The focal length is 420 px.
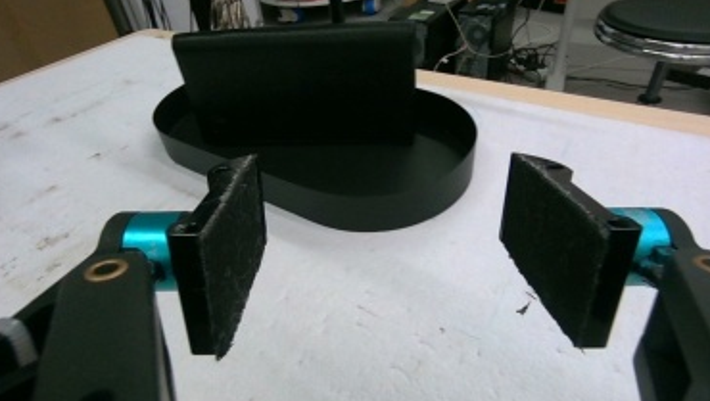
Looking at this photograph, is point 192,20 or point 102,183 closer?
point 102,183

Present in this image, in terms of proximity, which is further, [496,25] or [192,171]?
[496,25]

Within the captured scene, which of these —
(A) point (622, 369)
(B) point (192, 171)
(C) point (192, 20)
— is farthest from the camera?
(C) point (192, 20)

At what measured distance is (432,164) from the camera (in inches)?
12.67

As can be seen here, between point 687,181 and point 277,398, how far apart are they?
0.975ft

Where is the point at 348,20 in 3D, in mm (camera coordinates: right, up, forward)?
(-45, 1201, 2790)

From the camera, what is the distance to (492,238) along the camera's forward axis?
0.846ft

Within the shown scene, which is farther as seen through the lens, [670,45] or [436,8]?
[436,8]

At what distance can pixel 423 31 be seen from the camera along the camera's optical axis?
1536 mm

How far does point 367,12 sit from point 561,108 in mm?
2798

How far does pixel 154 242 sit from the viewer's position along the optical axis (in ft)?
0.266

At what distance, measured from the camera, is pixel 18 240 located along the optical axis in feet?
0.976

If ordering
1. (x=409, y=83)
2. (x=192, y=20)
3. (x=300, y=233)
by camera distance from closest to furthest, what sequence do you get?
(x=300, y=233) < (x=409, y=83) < (x=192, y=20)

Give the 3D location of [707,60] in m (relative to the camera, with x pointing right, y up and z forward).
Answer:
(0.657, 0.262, 0.784)

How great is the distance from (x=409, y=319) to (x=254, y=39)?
23.0 centimetres

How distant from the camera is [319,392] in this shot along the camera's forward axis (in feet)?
0.630

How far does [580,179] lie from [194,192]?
0.285 m

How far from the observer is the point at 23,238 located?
0.978 ft

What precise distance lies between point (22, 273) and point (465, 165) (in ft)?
0.988

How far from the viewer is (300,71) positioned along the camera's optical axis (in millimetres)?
321

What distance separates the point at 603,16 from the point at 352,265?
954 millimetres

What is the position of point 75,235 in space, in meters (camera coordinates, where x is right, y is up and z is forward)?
(-0.201, -0.025, 0.297)

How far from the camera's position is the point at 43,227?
30.7 cm
